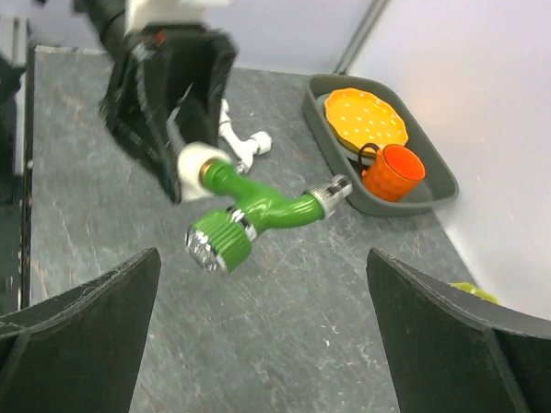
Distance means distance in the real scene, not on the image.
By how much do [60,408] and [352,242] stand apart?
57.0cm

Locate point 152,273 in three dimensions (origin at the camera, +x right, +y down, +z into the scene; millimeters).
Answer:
(-48, 26, 139)

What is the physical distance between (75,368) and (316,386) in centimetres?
43.0

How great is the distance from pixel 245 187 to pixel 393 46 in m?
0.766

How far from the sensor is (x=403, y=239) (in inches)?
26.27

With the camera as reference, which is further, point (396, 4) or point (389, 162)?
point (396, 4)

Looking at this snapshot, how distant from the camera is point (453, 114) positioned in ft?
2.404

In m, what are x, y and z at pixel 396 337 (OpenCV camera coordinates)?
(0.040, 0.043, 0.119)

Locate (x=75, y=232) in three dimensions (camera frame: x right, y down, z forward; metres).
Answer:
(-0.259, 0.034, 0.458)

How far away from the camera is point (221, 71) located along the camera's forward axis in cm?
28.1

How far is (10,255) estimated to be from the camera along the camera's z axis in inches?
16.23

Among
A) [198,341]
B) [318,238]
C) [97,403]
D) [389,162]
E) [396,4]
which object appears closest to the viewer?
[97,403]

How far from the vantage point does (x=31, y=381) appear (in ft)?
0.223

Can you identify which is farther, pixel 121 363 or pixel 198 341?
pixel 198 341

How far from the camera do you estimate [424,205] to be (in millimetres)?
646

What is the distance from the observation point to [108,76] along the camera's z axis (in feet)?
2.104

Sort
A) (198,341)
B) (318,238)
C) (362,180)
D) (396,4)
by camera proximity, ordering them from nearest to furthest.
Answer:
(198,341) < (318,238) < (362,180) < (396,4)

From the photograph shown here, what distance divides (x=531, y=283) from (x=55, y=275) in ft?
2.391

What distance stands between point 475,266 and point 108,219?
652mm

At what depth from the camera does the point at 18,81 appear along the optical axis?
0.427 m

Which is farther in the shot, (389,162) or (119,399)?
(389,162)

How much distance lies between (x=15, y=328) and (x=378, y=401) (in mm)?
499

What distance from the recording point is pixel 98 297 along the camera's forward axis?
9.6cm
